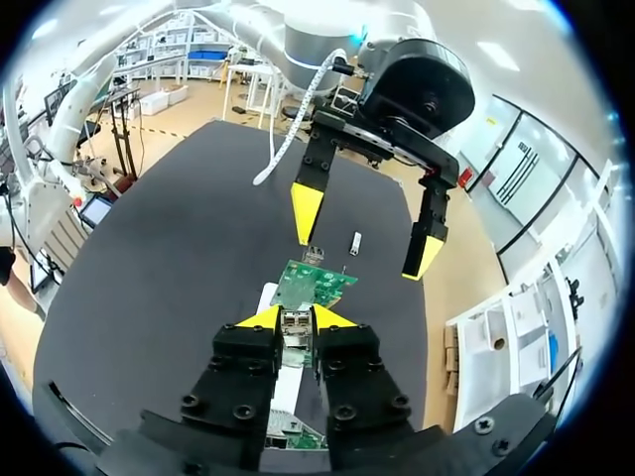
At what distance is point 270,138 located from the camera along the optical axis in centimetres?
56.2

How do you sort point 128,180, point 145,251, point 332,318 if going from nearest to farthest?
point 332,318 < point 145,251 < point 128,180

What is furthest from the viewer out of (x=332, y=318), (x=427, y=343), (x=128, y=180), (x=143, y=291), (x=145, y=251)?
(x=128, y=180)

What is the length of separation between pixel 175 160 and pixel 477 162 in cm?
515.5

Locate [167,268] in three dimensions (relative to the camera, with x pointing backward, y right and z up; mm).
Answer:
(-273, -212, -58)

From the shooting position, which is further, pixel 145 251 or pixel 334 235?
pixel 334 235

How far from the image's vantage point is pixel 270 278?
0.321 meters

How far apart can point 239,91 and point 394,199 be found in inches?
146.16

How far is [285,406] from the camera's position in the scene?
0.200m

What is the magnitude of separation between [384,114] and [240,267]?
284 millimetres

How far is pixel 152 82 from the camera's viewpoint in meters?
2.792

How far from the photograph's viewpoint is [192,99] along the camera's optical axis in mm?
2466

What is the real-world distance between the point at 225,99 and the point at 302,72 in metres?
2.229

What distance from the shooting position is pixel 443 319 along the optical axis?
1.273 m

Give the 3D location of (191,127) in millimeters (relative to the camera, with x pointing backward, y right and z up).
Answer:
(-1936, -1271, 1180)

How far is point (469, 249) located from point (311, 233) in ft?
9.150

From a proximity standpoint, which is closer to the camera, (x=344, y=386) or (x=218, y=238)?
(x=344, y=386)

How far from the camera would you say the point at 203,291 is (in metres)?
0.274

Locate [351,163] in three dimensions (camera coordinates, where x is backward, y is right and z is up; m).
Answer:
(-0.635, 0.154, 0.216)

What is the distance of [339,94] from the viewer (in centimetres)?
302.2

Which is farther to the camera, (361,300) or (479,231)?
(479,231)

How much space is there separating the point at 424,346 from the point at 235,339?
38.4cm

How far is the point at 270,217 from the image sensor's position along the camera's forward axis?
398 millimetres
